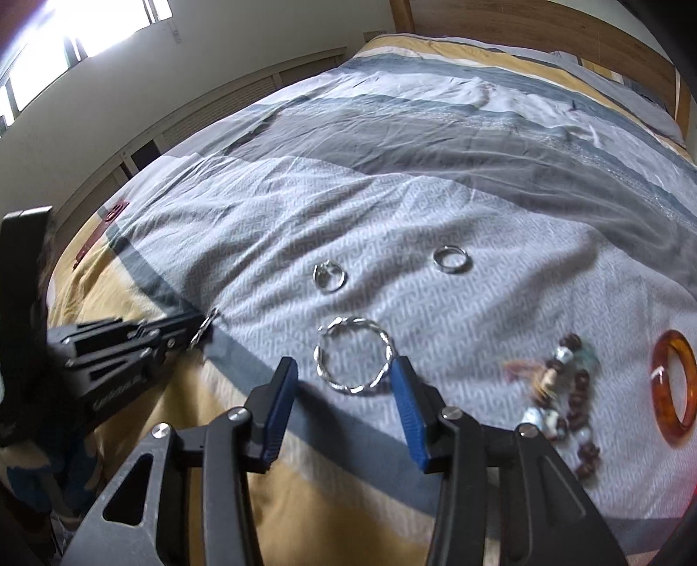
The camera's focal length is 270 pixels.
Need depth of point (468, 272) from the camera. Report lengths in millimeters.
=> Approximately 138 millimeters
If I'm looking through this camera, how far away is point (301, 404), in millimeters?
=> Approximately 118 millimeters
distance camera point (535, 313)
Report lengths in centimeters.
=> Approximately 11.4 centimeters
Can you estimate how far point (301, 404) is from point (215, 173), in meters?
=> Approximately 0.315 meters
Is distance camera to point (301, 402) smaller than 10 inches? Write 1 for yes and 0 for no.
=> 1
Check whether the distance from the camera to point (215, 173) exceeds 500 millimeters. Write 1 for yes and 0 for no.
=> 0
